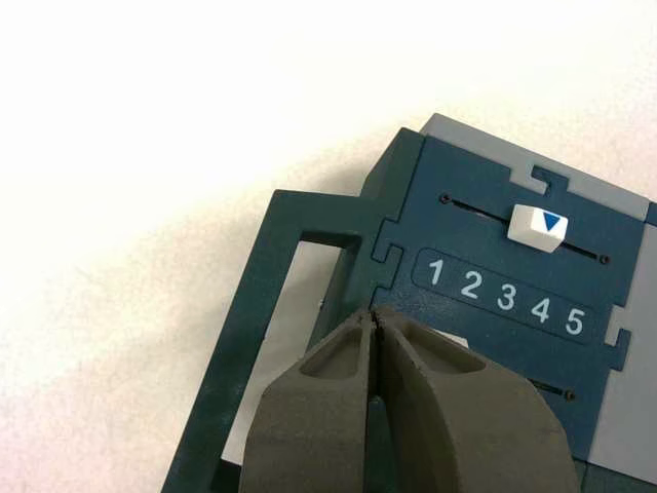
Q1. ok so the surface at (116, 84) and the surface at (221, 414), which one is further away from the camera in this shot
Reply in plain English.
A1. Between the surface at (116, 84) and the surface at (221, 414), the greater distance from the camera belongs to the surface at (116, 84).

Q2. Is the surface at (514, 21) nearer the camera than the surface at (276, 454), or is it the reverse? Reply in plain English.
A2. Between the surface at (514, 21) and the surface at (276, 454), the one more in the foreground is the surface at (276, 454).

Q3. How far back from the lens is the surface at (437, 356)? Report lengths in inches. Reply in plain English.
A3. The surface at (437, 356) is at a depth of 3.8 inches.

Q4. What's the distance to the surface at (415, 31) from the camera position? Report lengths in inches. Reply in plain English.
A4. Along the camera's viewing axis, the surface at (415, 31) is 10.7 inches out.

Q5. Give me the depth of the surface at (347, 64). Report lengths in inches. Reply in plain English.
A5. Along the camera's viewing axis, the surface at (347, 64) is 10.4 inches out.

